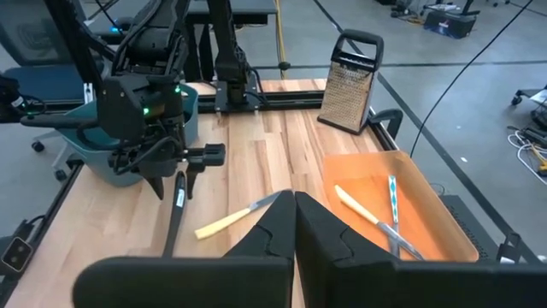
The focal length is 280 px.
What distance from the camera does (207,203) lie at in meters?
0.566

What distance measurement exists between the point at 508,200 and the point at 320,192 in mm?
1770

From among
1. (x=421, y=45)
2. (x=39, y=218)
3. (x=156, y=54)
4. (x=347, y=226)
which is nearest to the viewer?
(x=347, y=226)

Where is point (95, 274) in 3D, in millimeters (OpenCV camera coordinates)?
(-22, 15, 35)

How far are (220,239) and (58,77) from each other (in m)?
1.681

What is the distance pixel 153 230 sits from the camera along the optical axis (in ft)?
1.694

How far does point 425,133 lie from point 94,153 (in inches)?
90.32

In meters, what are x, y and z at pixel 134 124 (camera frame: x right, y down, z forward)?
(-0.168, -0.039, 0.341)

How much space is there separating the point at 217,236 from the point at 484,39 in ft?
15.358

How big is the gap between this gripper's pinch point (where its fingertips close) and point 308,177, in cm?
52.2

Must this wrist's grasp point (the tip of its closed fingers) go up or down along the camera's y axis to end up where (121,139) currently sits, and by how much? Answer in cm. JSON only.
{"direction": "up", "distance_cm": 3.9}

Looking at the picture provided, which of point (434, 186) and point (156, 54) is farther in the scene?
point (434, 186)

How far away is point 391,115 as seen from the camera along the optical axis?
0.748 meters

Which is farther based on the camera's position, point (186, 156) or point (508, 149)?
point (508, 149)

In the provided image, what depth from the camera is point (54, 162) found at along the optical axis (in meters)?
1.794

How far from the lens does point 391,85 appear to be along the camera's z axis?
9.001ft

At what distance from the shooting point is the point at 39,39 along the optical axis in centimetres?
164.3

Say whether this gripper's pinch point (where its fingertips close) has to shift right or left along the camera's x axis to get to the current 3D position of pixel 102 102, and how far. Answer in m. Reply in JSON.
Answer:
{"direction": "left", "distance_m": 0.217}

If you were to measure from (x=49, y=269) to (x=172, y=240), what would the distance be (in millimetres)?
201

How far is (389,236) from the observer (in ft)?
1.686

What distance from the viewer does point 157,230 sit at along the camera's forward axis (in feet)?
1.695

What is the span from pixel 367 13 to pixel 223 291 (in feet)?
17.146

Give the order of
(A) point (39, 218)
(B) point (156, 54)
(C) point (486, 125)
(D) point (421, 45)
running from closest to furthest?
1. (B) point (156, 54)
2. (A) point (39, 218)
3. (C) point (486, 125)
4. (D) point (421, 45)

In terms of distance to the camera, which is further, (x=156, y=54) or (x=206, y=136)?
(x=206, y=136)

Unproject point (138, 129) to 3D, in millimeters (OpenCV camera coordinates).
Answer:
(-164, -33, 343)

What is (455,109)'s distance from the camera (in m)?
2.455

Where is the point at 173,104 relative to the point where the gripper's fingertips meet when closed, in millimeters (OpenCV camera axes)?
(-154, -94, 296)
